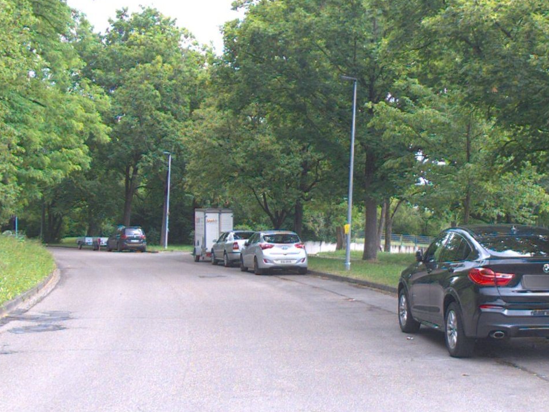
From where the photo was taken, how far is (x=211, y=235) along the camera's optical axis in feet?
143

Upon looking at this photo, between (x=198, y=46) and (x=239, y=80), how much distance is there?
120 ft

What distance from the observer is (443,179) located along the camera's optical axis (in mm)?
25536

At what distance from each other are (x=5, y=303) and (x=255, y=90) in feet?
61.2

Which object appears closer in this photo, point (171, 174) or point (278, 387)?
point (278, 387)

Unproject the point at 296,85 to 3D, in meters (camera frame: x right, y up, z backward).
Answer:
(0.87, 4.43, -36.25)

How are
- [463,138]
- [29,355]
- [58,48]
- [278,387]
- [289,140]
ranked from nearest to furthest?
[278,387], [29,355], [463,138], [289,140], [58,48]

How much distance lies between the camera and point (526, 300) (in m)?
11.0

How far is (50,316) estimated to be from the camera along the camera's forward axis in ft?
57.8

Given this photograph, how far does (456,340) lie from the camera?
38.9ft

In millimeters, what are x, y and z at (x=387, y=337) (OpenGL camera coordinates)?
(1693, -1874, -13965)

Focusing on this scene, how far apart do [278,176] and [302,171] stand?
14.8 ft

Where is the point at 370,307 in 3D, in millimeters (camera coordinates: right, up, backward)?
(2026, -2038, -19698)

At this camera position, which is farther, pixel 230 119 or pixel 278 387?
pixel 230 119

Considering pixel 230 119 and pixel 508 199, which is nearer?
pixel 508 199

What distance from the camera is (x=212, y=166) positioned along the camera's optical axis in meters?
44.8

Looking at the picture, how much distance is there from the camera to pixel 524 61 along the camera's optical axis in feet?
50.8

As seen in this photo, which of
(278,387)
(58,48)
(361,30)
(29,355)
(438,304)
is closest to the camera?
(278,387)

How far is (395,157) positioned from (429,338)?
58.9ft

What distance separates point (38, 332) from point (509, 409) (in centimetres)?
876

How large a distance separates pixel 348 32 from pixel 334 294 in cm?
979

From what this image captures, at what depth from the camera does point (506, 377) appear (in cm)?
998

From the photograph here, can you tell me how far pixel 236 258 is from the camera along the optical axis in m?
37.9
